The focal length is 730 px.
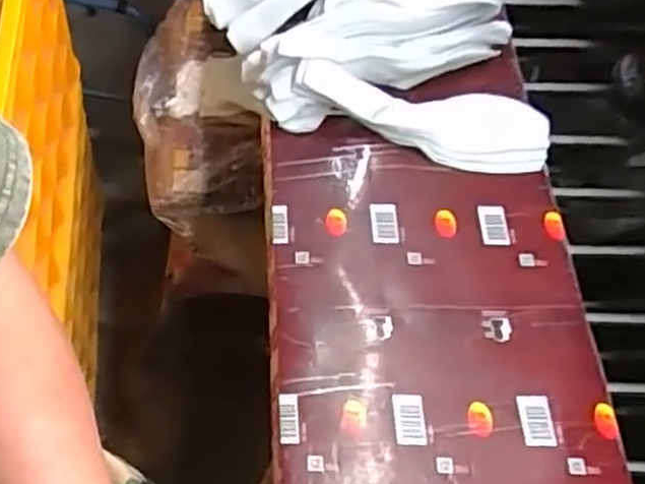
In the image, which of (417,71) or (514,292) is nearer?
(514,292)

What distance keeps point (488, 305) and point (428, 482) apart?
161mm

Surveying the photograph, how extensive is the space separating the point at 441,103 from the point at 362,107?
0.080m

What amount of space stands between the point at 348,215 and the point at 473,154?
0.132 metres

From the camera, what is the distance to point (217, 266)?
1.047 meters

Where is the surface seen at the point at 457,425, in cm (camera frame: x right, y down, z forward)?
(9.6, 13.8, 56.6)

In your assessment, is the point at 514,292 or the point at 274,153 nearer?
the point at 514,292

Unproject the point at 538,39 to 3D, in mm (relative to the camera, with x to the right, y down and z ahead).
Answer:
(231, -223, 897)

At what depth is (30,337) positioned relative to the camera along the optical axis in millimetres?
378

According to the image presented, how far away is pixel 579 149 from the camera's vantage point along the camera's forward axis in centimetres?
82.5

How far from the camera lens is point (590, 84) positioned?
83.2 centimetres

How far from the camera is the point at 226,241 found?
0.956 m

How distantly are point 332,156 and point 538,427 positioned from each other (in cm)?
28.8

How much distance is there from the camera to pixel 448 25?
0.721m

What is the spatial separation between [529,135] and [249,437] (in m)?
0.827

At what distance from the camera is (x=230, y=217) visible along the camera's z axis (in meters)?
0.882

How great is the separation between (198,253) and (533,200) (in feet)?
1.596

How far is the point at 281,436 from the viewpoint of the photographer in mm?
543

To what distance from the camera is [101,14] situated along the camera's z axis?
188.3 cm

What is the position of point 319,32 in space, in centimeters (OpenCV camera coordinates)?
(-0.8, -18.8, 68.8)
